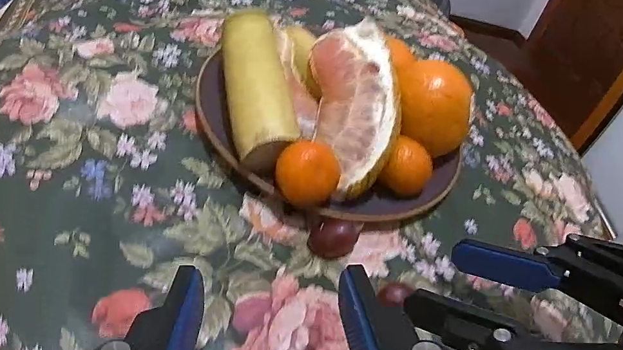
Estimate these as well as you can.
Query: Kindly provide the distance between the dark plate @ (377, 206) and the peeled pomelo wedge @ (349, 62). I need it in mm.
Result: 89 mm
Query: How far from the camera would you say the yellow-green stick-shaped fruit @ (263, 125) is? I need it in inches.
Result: 8.1 in
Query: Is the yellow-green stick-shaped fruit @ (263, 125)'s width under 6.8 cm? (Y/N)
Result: Y
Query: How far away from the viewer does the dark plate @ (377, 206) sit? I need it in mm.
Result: 226 mm
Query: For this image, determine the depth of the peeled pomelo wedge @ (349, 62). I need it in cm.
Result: 23.4 cm
